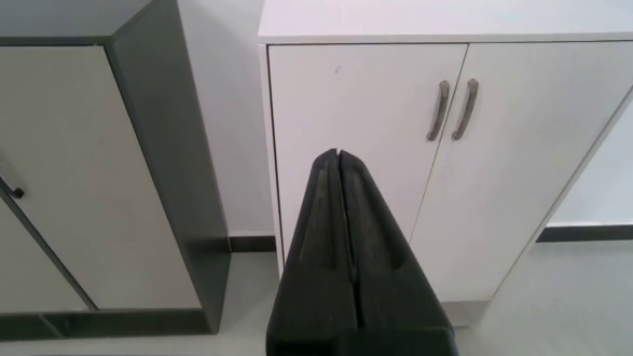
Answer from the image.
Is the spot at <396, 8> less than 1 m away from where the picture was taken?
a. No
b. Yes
b
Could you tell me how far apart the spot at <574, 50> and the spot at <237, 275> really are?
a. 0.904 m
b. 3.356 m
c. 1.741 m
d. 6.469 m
a
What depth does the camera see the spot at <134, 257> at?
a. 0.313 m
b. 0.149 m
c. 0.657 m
c
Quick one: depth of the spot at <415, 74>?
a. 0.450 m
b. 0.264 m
a
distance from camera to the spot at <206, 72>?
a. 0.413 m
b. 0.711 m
b
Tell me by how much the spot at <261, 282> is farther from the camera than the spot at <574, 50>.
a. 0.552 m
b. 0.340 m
a
